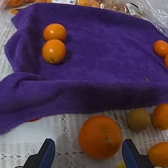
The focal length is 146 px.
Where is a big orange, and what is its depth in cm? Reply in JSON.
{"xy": [100, 137], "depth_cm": 12.2}
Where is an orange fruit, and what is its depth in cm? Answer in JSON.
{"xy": [163, 117], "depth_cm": 16.3}
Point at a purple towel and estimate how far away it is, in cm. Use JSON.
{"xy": [95, 64], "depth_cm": 20.5}
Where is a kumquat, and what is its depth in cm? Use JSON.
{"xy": [164, 155], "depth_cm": 13.6}
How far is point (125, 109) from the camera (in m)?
0.182
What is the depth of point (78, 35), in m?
0.236
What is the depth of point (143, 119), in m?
0.155
